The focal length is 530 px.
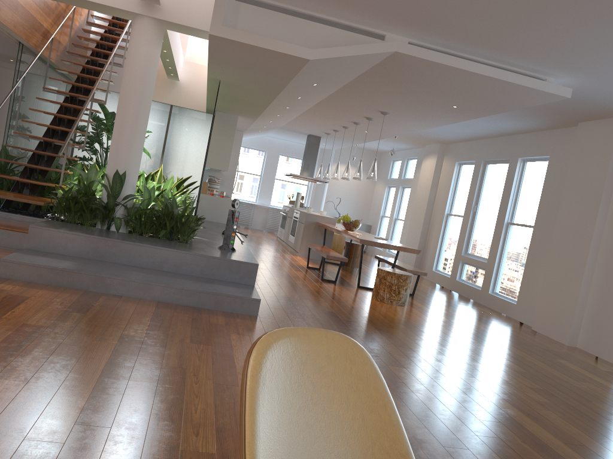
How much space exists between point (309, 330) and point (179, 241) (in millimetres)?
4744

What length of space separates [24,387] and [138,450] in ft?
2.38

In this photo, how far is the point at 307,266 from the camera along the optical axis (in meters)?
8.51

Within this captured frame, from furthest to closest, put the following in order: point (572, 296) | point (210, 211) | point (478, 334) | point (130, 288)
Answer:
point (210, 211) > point (572, 296) > point (478, 334) > point (130, 288)

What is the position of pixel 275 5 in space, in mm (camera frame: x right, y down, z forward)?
(-274, -1959, 4626)

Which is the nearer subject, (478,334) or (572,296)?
(478,334)

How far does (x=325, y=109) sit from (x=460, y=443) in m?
6.40

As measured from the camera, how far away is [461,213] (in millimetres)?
9791

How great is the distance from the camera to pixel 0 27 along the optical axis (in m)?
5.82

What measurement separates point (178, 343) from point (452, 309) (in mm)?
4735

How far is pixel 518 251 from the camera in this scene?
7810 millimetres

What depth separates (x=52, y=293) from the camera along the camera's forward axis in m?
4.04

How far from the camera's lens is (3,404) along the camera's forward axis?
2199 mm

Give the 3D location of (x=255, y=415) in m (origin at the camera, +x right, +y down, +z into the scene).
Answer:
(-0.12, 0.42, 1.20)

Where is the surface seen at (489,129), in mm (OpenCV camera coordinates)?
(2857, -1561, 8265)

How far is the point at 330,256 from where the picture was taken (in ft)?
23.9

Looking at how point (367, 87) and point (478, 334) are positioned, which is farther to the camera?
point (367, 87)

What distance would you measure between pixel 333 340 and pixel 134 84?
468 centimetres

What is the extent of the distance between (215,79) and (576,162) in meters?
4.57

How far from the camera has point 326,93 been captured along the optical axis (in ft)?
22.9

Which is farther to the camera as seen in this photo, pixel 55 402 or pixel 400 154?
pixel 400 154

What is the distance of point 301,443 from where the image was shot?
129 cm

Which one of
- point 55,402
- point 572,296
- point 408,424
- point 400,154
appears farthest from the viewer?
point 400,154
